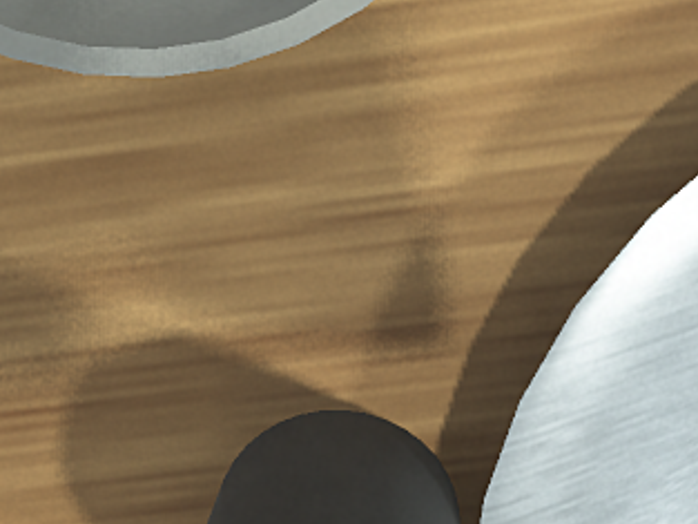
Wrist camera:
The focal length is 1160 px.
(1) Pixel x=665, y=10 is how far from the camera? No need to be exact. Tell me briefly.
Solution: Pixel x=665, y=10 has a depth from the camera of 15 centimeters.
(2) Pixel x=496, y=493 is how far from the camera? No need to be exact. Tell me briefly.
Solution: Pixel x=496, y=493 has a depth from the camera of 15 centimeters.
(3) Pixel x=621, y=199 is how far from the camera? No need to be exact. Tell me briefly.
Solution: Pixel x=621, y=199 has a depth from the camera of 16 centimeters.
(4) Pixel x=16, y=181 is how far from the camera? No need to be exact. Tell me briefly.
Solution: Pixel x=16, y=181 has a depth from the camera of 16 centimeters.
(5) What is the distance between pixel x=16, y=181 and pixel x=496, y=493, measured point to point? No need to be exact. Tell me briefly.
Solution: Taking depth into account, pixel x=16, y=181 and pixel x=496, y=493 are 8 centimeters apart.
